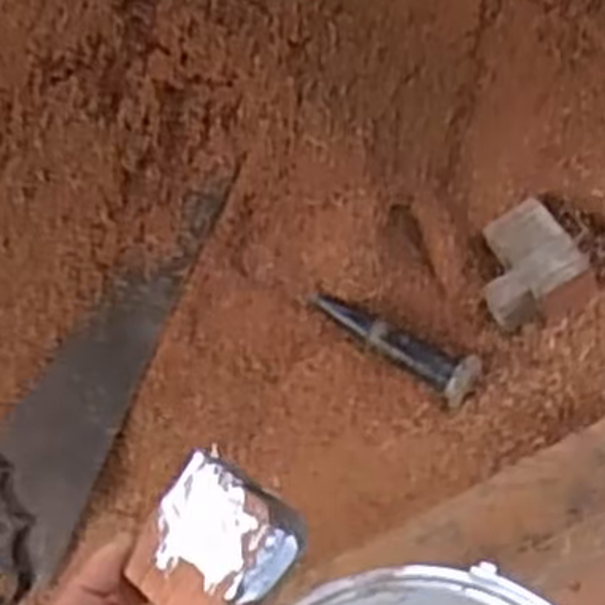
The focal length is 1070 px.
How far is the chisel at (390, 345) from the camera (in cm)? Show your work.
Edge pixels: (315, 293), (464, 402)
True span ≈ 16.1 cm
Span in pixels = √((464 − 315)² + (402 − 293)²) = 185 px
Depth = focal length × true span / span in pixels = 1070 × 16.1 / 185 = 93.1 cm
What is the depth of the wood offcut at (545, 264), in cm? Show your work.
Edge pixels: (499, 216), (562, 316)
True span ≈ 10.6 cm
Span in pixels = √((562 − 499)² + (316 − 216)²) = 118 px
Depth = focal length × true span / span in pixels = 1070 × 10.6 / 118 = 96.1 cm
